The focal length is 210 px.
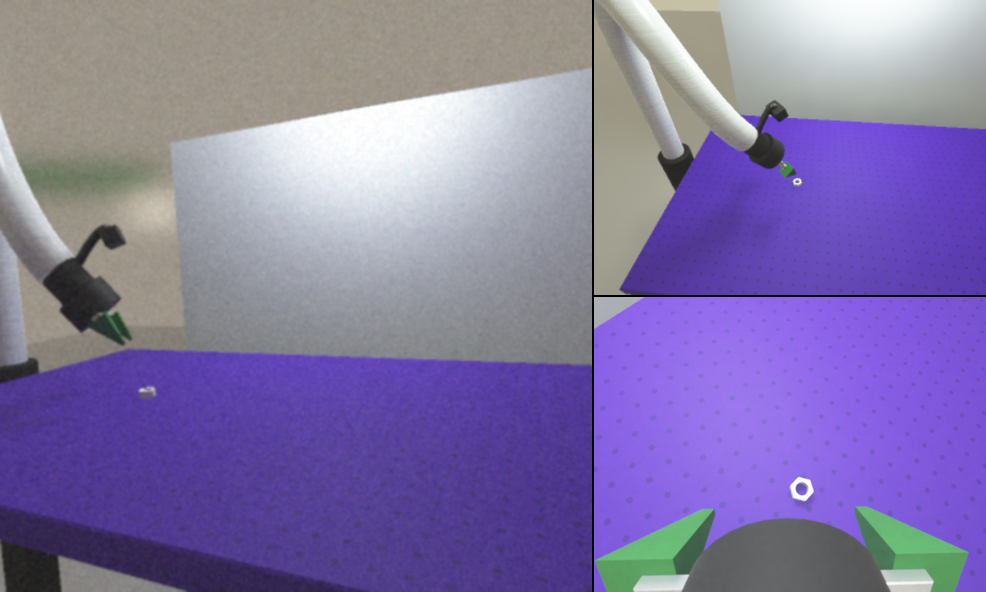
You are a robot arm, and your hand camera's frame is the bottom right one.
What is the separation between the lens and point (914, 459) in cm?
23.1

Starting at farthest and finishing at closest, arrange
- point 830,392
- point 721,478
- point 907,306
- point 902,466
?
point 907,306, point 830,392, point 902,466, point 721,478

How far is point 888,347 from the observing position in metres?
0.28

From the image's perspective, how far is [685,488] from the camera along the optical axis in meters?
0.20

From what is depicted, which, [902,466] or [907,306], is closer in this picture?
[902,466]

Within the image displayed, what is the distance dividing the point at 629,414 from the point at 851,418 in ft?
0.76

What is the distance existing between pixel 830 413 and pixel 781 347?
4.10 inches

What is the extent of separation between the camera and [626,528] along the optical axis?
0.18 m

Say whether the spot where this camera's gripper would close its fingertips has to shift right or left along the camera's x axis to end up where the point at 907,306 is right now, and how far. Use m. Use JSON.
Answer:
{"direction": "right", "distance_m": 0.177}

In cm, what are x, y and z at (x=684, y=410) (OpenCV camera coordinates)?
(-11.0, -3.6, 22.1)

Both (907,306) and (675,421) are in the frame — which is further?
(907,306)

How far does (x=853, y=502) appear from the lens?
20.8cm

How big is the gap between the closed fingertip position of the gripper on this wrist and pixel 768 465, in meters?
0.09

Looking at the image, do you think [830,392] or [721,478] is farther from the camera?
[830,392]

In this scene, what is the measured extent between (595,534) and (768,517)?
14.3cm

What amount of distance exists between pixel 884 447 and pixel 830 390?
0.09 metres

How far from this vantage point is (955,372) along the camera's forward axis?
0.28 m

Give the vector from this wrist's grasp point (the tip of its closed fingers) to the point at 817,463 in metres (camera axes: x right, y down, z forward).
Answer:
(0.031, -0.020, 0.090)

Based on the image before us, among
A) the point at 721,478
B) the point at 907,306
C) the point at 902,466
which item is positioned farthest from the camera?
the point at 907,306

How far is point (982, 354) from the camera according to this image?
295 mm

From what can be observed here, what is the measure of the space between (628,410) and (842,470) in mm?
226

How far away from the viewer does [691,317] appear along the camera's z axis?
0.26 meters

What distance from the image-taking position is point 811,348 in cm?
26.7

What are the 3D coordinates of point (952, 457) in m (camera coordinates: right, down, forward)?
(0.181, 0.014, 0.237)

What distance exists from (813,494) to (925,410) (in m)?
0.17

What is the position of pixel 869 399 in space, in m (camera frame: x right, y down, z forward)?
(0.095, -0.053, 0.250)
